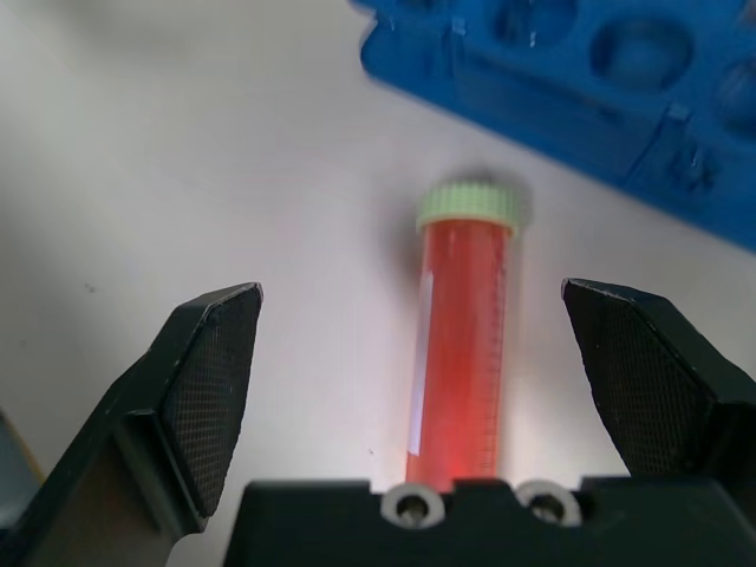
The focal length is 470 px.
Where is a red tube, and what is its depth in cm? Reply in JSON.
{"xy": [461, 343], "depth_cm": 14.9}
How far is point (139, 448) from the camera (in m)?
0.062
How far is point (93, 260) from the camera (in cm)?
21.2
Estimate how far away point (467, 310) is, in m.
0.151
